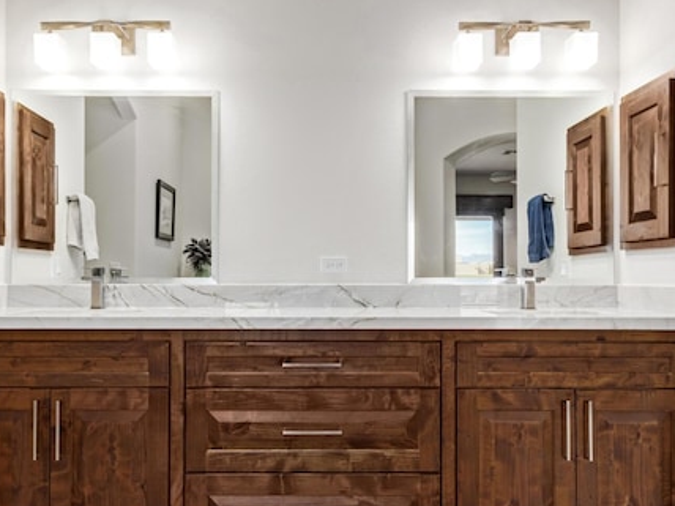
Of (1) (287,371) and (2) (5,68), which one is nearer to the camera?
(1) (287,371)

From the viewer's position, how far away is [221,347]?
6.32 ft

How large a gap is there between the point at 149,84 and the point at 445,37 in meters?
1.24

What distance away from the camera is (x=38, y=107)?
2.55 meters

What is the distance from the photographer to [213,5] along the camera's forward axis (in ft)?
8.52

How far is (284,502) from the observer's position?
1.91 m

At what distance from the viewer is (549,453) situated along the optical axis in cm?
195

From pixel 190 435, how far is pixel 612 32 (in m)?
2.31

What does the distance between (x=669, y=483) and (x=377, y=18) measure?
2.01 m

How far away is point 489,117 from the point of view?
2.63 m

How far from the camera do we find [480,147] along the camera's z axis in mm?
2610

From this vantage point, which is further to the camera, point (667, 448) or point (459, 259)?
point (459, 259)

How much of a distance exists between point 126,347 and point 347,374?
696mm

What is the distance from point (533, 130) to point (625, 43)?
499 mm

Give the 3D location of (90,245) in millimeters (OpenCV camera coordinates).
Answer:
(-1019, -32, 2528)

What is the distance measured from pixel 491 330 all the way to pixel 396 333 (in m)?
0.30

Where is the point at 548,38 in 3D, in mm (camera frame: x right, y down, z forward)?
(870, -887, 2666)

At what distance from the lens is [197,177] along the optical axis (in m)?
2.56

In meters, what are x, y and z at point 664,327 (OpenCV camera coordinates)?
(1.02, 0.23, 1.99)

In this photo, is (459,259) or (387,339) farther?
(459,259)

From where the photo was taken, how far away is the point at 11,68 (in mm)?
2555
